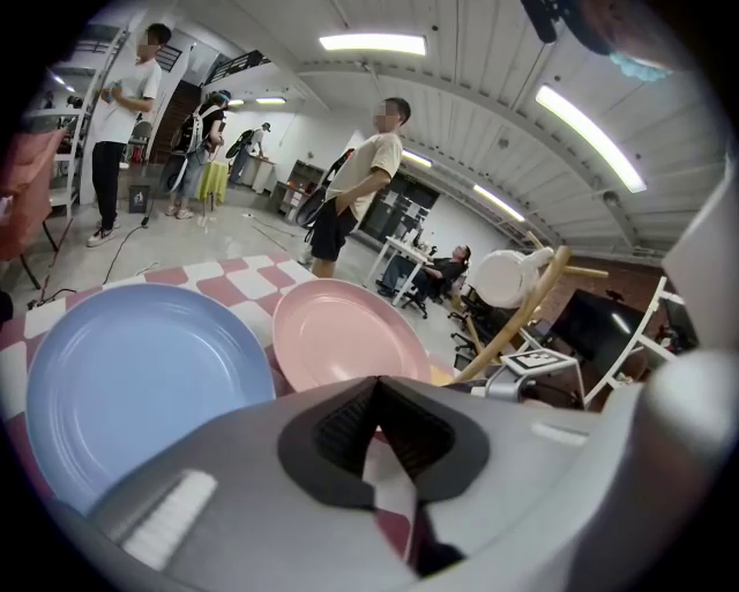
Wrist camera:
Input: From where this photo was taken, how far away is the spot at (284,293)? Measure in centimetres. No need to be exact.
Output: 33
Input: Is the spot at (356,179) located more distant from the camera compared to the spot at (249,326)?
Output: yes
Input: Any idea how far the spot at (484,200) is from the spot at (413,139)? Measure in centimetres. No need to be exact.
Output: 217
Input: please estimate depth for the spot at (484,200)
Measure in centimetres. No need to be exact.
Output: 348
Input: the depth at the spot at (276,283)? Measure in centimetres. No need to be exact.
Output: 34
